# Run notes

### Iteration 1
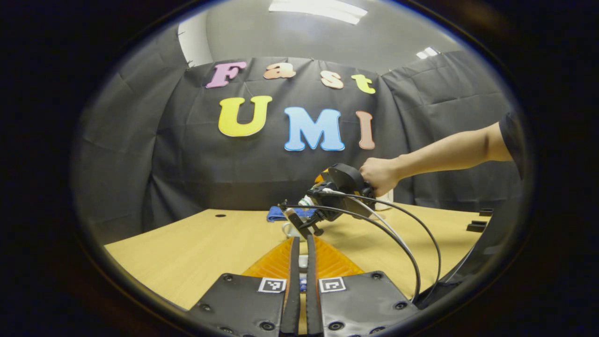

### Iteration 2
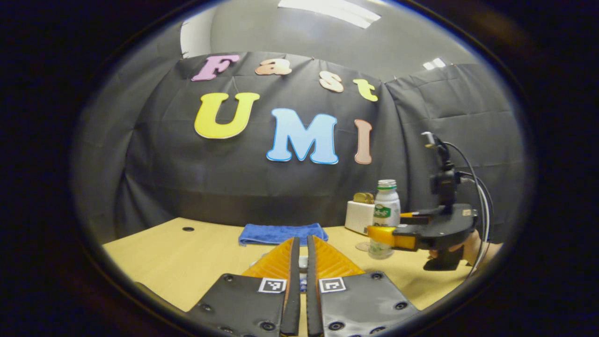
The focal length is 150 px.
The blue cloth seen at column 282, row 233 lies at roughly 57.4 centimetres from the camera.
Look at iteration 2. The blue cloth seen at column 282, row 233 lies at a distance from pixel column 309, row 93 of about 90.1 centimetres.
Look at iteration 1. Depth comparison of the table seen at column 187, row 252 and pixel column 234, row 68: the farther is pixel column 234, row 68.
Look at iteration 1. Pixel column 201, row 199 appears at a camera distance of 78.2 centimetres.
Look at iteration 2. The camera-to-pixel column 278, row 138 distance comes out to 73.2 centimetres.
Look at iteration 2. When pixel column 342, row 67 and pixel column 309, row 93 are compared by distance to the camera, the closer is pixel column 309, row 93.
